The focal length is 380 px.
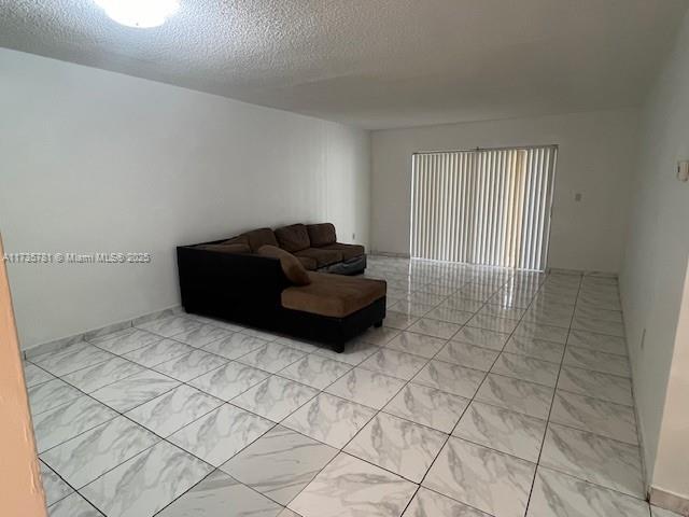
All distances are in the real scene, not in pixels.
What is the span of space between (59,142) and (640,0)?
13.9 feet

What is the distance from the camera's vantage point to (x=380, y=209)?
766 cm

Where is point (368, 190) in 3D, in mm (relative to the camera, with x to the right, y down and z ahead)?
(485, -1368, 7676)

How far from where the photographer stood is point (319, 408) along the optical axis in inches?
96.5

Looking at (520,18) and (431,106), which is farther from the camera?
(431,106)

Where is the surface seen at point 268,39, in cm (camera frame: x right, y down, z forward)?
(-54, -156, 273)

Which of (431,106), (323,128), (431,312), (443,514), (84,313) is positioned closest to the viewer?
(443,514)

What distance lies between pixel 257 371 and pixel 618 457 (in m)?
2.31

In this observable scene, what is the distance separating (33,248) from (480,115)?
5661 mm

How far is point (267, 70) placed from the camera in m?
3.46

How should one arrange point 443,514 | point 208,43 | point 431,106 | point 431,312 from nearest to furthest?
point 443,514 < point 208,43 < point 431,312 < point 431,106

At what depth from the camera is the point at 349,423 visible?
2.29 m

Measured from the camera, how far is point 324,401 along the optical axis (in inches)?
99.8

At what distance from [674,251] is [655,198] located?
50.4 inches

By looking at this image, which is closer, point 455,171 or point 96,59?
point 96,59

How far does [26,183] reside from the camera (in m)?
3.04

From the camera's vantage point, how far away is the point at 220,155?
4.59 m

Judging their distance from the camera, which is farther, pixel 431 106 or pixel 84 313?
pixel 431 106

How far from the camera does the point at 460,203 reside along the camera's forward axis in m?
6.80

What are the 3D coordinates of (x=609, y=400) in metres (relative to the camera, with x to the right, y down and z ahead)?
(1.75, 0.93, 2.53)

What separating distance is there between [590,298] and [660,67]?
8.39 feet

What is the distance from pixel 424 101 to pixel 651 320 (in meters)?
3.50

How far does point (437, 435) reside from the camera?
2.18 m
